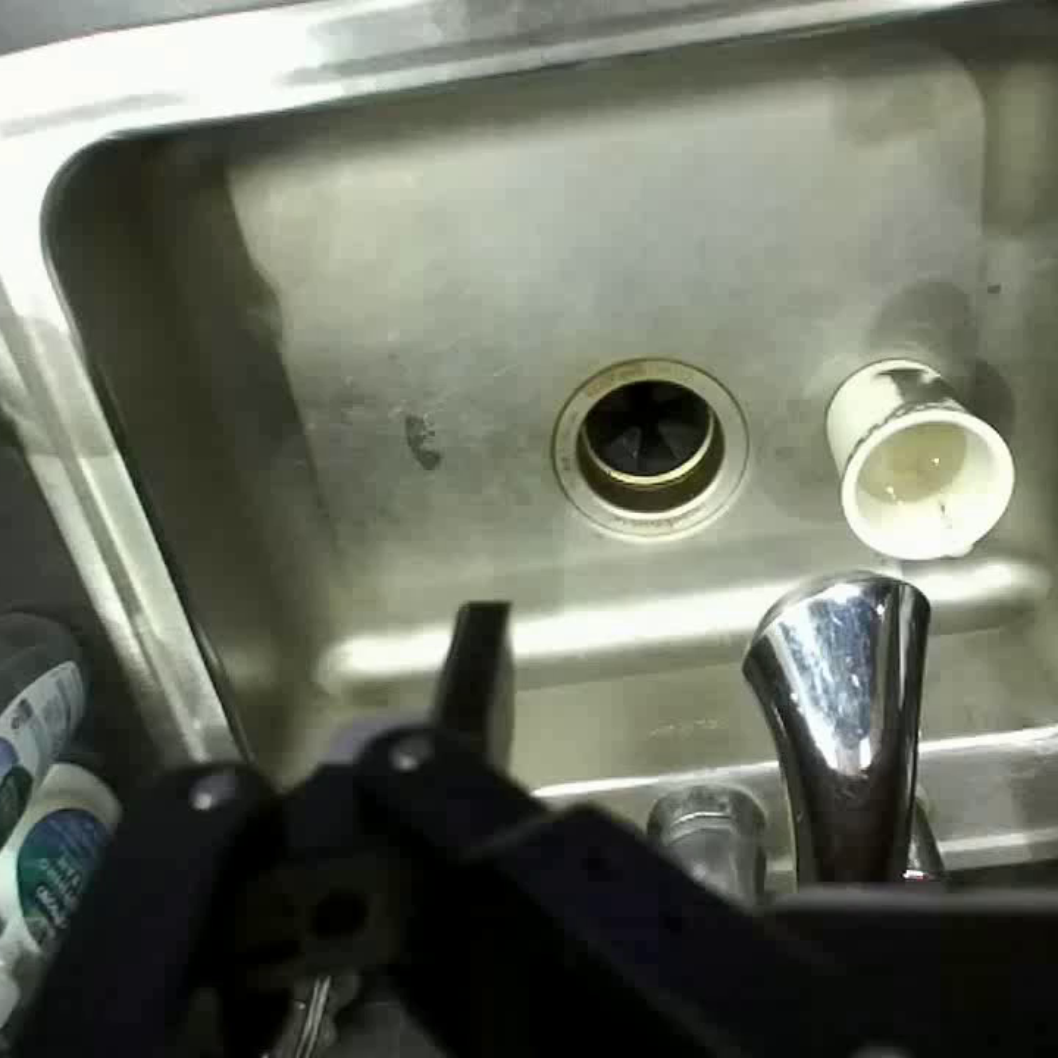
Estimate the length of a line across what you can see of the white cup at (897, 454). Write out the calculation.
True size ≈ 11.4 cm
Edges: (835, 393), (982, 537)
Size in the image = √((982 - 835)² + (537 - 393)²) = 206 px
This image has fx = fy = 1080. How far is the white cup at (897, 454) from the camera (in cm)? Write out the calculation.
Depth = focal length × true size / size in the image = 1080 × 11.4 / 206 = 59.8 cm
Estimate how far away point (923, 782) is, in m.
0.588
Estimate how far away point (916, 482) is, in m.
0.603
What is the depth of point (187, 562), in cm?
52.5
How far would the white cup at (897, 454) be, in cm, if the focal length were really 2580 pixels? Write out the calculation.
Depth = focal length × true size / size in the image = 2580 × 11.4 / 206 = 142.8 cm
